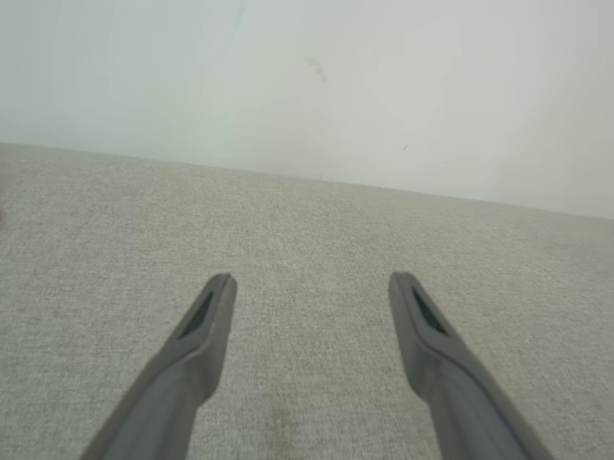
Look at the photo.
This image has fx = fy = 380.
Depth reading at the surface at (155, 112)? Answer in centimetres. Reply in plain English.
The surface at (155, 112) sits 50.9 centimetres from the camera.

Depth reading at the surface at (426, 172)? Answer in centimetres. Reply in plain English.
The surface at (426, 172) sits 63.9 centimetres from the camera.

Depth reading at the surface at (579, 16)? Answer in centimetres. Reply in plain English.
The surface at (579, 16) sits 55.5 centimetres from the camera.

Depth reading at the surface at (451, 26)? Answer in centimetres. Reply in plain English.
The surface at (451, 26) sits 52.8 centimetres from the camera.

Depth reading at the surface at (308, 253)? Answer in centimetres. Reply in plain English.
The surface at (308, 253) sits 26.1 centimetres from the camera.

